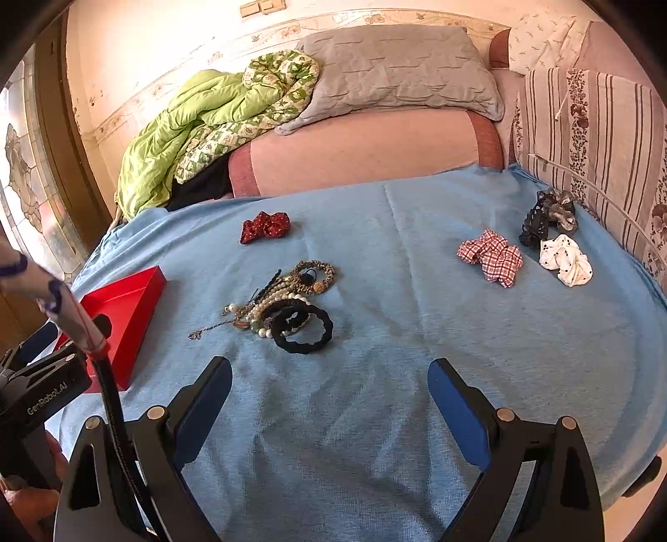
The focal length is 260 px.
Input: Estimate depth: point [221, 307]. I need it in m.
Output: 0.318 m.
Input: Estimate depth: point [211, 486]. I need it in m.
Output: 0.140 m.
Input: In terms of distance from the camera, by what margin does point [361, 114] exceed point [208, 389]? I need it in m.
Output: 0.478 m.
Input: How far off is point [424, 383] from whoever took this picture? I need it in m.
Output: 0.190 m.
Input: Point [159, 314] and point [437, 217]: which one is nearer to the camera?
Output: Point [159, 314].
Input: How much distance lies between point [437, 217] and point [159, 314], point to point? I need it in m.
Output: 0.477 m.
Input: Please give distance of point [424, 383] from point [211, 486]. I need it in m.
Output: 0.195 m.
